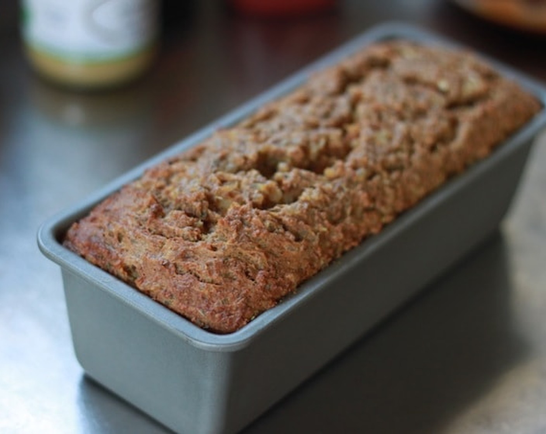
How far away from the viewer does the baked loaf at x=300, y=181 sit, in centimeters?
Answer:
71 cm.
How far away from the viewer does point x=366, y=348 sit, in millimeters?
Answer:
757 mm.
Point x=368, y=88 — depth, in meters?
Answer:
0.78 m.
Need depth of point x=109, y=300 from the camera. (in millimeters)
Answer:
665 mm.
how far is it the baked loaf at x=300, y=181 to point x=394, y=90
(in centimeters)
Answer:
10 cm.
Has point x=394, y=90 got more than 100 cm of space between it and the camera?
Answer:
No.
